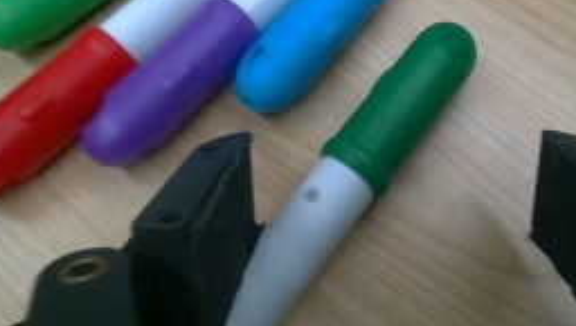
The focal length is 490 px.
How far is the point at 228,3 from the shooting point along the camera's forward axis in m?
0.12

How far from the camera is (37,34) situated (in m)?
0.13

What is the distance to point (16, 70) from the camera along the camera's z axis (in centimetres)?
13.6

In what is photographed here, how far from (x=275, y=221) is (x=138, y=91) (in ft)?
0.14

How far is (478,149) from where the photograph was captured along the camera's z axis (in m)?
0.12

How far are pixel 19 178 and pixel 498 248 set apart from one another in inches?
4.38

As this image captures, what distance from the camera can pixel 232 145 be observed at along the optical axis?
0.292ft

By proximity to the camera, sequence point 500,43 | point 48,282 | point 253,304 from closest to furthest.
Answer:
point 48,282 < point 253,304 < point 500,43

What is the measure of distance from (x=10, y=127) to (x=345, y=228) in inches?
3.04

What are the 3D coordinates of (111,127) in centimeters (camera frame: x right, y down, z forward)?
(-3.8, -0.8, 11.3)

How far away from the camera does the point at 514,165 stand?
4.51 inches

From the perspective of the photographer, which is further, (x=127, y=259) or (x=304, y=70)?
(x=304, y=70)

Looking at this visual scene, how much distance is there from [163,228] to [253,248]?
0.04 metres

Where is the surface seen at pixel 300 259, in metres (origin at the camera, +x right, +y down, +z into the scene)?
(0.003, 0.020, 0.103)

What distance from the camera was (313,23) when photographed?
0.12 m

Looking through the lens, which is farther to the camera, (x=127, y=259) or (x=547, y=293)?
(x=547, y=293)

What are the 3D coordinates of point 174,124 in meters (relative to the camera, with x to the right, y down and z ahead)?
(-0.026, -0.009, 0.117)

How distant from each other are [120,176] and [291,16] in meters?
0.06

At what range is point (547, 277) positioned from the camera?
10.5cm

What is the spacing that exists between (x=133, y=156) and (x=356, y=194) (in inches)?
2.03

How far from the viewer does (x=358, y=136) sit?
4.21 inches

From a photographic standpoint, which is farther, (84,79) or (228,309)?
(84,79)

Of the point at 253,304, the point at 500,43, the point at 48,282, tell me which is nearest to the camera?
the point at 48,282
